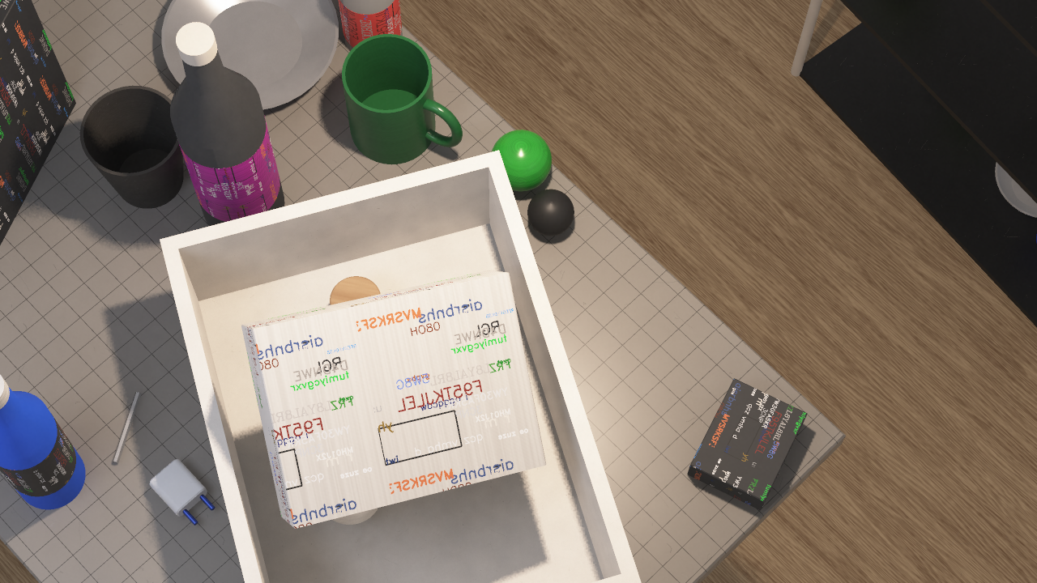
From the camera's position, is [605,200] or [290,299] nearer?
[290,299]

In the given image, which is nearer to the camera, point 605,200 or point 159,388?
point 159,388

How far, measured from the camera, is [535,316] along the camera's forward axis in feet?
5.257

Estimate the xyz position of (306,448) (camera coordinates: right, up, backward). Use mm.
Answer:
(-166, -123, -1489)

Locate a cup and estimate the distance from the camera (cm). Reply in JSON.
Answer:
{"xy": [134, 145], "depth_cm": 176.4}

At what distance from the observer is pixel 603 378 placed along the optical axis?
1.694 m

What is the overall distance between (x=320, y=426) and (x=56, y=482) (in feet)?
0.851

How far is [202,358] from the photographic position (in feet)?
5.153

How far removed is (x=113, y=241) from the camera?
1.741 m

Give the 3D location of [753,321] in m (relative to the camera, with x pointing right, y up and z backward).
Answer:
(0.335, -0.043, -2.708)

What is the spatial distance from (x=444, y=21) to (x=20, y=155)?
126.0cm

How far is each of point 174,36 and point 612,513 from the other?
2.118 ft

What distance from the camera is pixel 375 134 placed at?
172.1 centimetres

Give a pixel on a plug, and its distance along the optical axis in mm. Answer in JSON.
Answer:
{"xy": [180, 489], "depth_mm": 1633}

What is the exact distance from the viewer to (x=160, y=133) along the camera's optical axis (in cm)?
174.8

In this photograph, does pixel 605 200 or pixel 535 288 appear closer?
pixel 535 288

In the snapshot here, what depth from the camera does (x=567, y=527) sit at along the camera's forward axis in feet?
5.375

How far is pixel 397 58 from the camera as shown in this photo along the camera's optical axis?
1.745 m

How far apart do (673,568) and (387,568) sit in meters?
0.245
